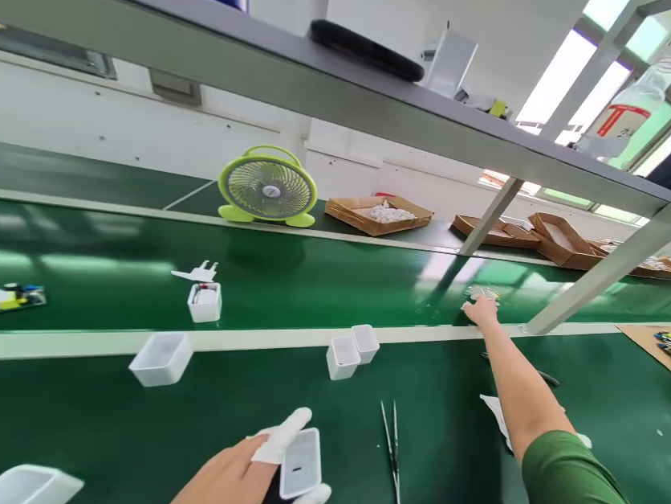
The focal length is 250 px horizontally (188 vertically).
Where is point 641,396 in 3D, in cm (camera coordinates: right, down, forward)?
(60.2, 39.5, 32.1)

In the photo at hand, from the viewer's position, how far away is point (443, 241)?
3.045 feet

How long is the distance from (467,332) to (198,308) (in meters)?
0.455

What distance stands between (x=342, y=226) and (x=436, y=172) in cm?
139.2

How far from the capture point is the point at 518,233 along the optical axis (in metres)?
1.100

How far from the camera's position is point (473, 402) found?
1.074 ft

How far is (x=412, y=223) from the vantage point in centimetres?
94.7

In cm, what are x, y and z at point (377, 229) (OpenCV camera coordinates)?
(13.8, -9.9, 82.1)

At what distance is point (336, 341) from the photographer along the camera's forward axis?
38.4 centimetres

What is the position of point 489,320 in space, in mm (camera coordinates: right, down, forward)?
(298, 181, 425)

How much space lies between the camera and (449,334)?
434mm

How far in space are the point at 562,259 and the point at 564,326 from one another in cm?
56.7

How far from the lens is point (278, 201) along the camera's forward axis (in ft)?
2.559

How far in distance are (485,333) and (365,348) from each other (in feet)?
0.771

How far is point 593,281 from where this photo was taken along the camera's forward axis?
0.349 meters

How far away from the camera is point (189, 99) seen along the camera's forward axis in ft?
5.825

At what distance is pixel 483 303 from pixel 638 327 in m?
0.636
